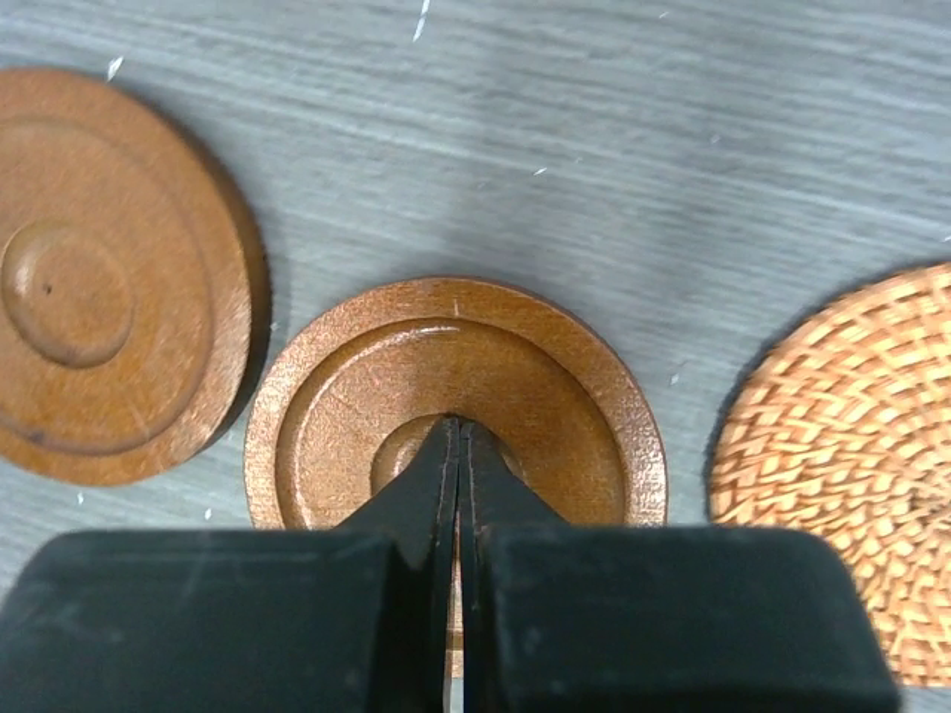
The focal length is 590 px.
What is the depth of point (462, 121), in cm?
13.7
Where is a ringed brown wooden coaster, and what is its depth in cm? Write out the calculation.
Location: (134, 274)
Edges: (134, 101), (134, 480)
Span in the image = 480 - 101 = 379 px
Physical span ≈ 9.9 cm
Distance from the camera = focal length * physical span / span in the image = 590 * 9.9 / 379 = 15.4 cm
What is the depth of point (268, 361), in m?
0.158
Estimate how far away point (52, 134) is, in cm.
14.4
